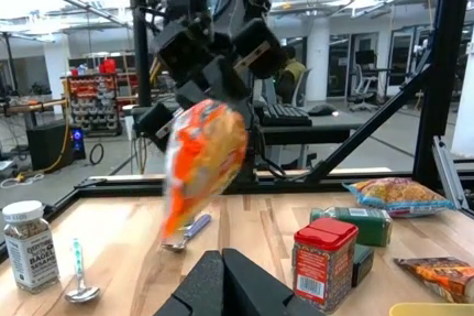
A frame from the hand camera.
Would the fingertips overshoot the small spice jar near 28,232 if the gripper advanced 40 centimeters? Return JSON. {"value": true}
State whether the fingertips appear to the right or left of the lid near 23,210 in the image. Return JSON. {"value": "right"}
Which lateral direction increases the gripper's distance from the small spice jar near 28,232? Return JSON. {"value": "right"}
